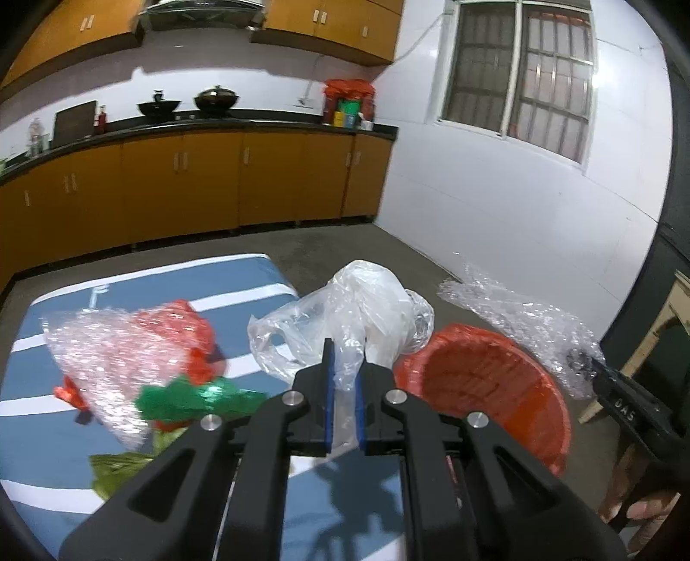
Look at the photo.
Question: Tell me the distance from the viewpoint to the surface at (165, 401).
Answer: 15.7 cm

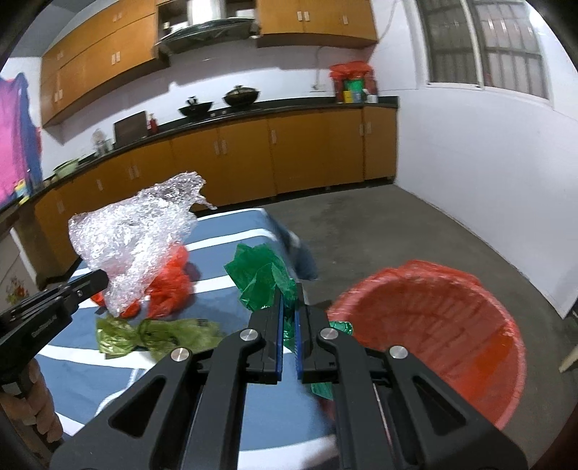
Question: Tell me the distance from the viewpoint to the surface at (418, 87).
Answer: 124.1 cm

